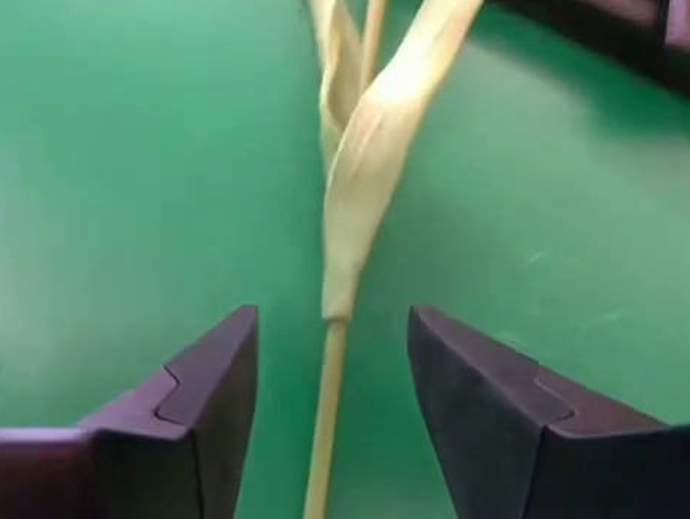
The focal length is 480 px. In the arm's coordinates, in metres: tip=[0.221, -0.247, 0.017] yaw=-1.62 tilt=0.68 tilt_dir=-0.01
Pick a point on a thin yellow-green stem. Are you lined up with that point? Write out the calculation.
Thin yellow-green stem: at (333, 361)
Going straight down, the gripper lands at: (341, 340)
Offset right in the picture ≈ -0.003 m
Offset up in the picture ≈ -0.006 m
Picture right, in the arm's axes = (cos(yaw), sin(yaw)) = (cos(-1.62), sin(-1.62)) = (-0.049, -0.999)
Picture up, in the arm's axes = (-sin(yaw), cos(yaw)) = (0.999, -0.049)
Move = offset right · picture right + offset up · picture up = -0.003 · (-0.049, -0.999) + (-0.006) · (0.999, -0.049) = (-0.006, 0.003) m
Target = tip + move = (0.221, -0.247) + (-0.006, 0.003) = (0.215, -0.244) m
Length of the move = √((-0.006)² + 0.003²) = 0.007 m
Lined up (within 0.02 m)? 0.007 < 0.02, so yes
